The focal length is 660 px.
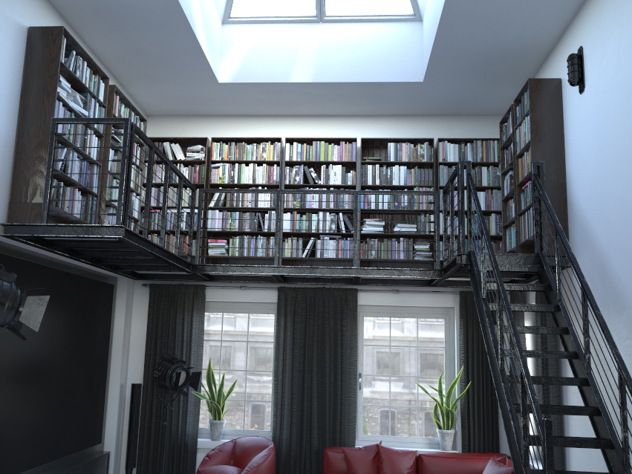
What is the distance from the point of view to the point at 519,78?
22.8 ft

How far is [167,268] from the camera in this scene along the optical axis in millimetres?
6998

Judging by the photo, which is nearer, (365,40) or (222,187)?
(365,40)

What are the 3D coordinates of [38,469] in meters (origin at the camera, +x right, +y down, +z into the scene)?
(-2.46, 2.06, 5.78)

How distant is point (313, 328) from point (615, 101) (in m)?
4.13

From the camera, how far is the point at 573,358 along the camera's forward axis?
15.4ft

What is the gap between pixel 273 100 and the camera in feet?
25.3

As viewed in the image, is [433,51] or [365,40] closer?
[433,51]

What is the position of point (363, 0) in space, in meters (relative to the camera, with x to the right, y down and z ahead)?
(0.51, -2.55, 7.06)

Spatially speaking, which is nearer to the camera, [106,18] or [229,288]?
[106,18]

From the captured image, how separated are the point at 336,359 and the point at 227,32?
388cm

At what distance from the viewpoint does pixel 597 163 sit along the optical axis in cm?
512

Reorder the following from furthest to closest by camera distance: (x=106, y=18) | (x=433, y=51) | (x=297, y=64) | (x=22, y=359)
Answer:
(x=297, y=64)
(x=433, y=51)
(x=106, y=18)
(x=22, y=359)

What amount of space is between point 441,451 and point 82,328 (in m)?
4.11

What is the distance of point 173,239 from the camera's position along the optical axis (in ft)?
25.4

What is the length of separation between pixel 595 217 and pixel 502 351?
1439 mm

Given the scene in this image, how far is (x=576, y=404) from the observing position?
5530 mm

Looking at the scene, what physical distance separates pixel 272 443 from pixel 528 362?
289 centimetres

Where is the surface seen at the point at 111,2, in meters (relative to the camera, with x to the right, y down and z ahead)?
(-1.75, -2.00, 5.54)

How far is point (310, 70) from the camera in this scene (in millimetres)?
7166

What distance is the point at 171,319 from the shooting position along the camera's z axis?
305 inches

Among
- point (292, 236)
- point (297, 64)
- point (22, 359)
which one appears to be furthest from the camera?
point (292, 236)

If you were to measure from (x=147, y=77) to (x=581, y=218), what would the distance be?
4610 millimetres
